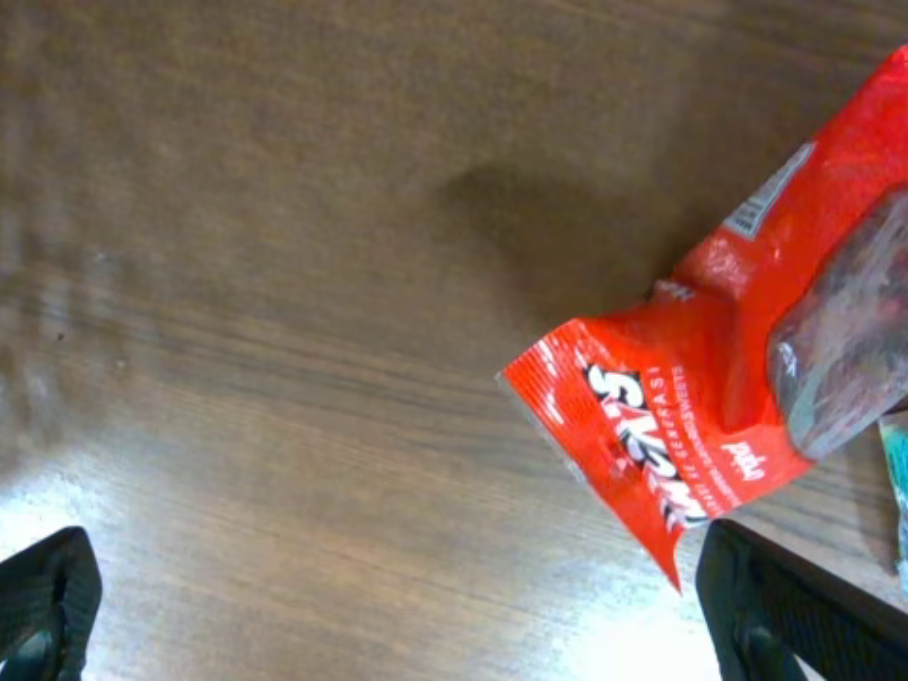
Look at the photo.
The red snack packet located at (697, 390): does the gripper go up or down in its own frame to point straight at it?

Down

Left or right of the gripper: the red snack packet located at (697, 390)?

right

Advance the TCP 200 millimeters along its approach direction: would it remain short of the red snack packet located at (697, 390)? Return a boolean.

False

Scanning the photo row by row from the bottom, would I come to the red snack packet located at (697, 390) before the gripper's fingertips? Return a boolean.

False

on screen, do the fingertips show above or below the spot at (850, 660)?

Above

